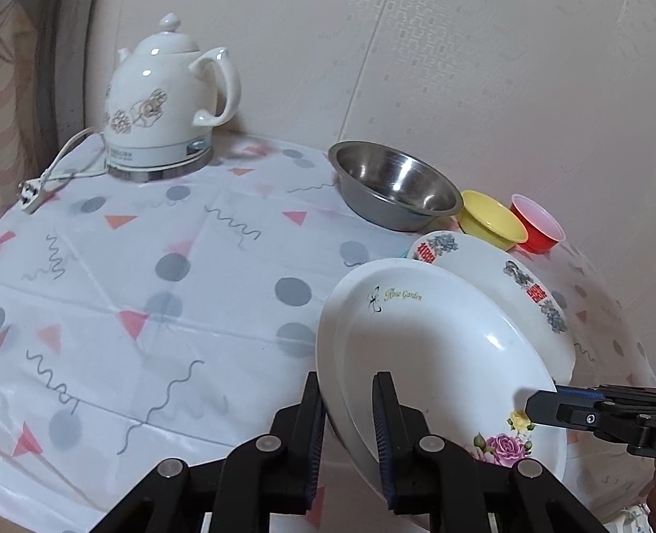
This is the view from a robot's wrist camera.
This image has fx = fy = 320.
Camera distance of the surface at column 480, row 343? It's 7.2 inches away.
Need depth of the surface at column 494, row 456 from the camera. The camera is 5.2 inches from the surface at column 494, row 456.
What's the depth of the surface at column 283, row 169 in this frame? About 16.4 inches from the camera.
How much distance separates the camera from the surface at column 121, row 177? Its depth is about 12.7 inches.
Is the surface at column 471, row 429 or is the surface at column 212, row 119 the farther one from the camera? Probably the surface at column 212, row 119.
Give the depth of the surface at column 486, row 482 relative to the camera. 2.3 inches, roughly.
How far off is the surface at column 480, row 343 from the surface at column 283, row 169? They're about 13.1 inches apart.
